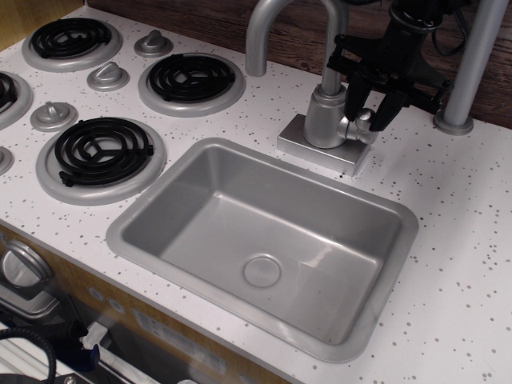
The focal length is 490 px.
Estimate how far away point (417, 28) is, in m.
0.346
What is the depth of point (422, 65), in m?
0.396
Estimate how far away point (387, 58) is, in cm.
38.2
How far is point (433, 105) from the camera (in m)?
0.399
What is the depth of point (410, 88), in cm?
39.7
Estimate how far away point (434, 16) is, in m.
0.349
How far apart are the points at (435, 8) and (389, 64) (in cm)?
5.7
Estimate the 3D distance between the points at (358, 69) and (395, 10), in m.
0.060
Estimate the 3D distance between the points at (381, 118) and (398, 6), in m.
0.099
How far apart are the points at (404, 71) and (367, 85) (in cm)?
3.3
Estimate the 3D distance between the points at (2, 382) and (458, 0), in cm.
37.2
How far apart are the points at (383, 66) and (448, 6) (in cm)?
6.8
